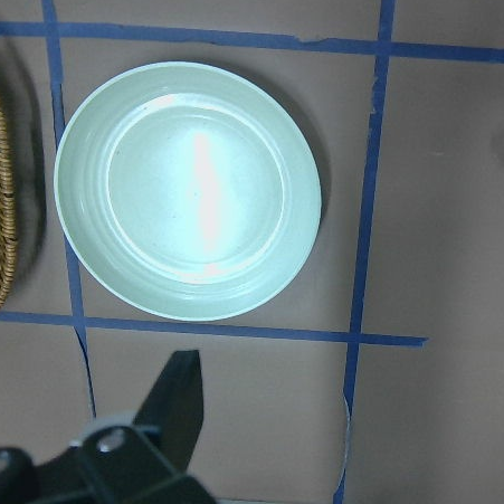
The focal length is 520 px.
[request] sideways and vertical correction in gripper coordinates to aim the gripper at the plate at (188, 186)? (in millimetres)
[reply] It's 119 mm left and 24 mm up in the gripper's frame.
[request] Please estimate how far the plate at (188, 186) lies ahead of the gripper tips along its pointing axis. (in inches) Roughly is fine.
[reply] It's 10 in.
